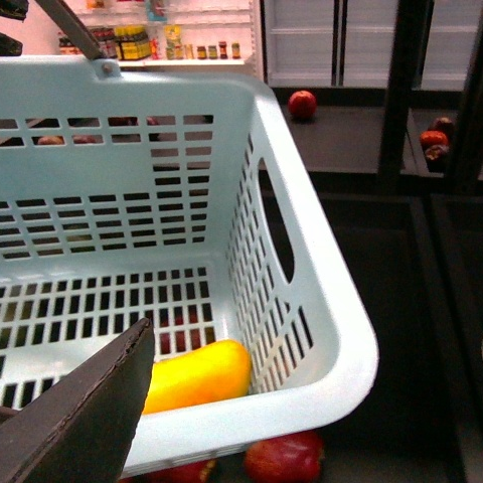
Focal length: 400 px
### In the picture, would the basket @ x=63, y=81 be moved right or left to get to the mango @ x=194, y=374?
right

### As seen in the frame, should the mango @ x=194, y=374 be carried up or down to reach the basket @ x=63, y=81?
up

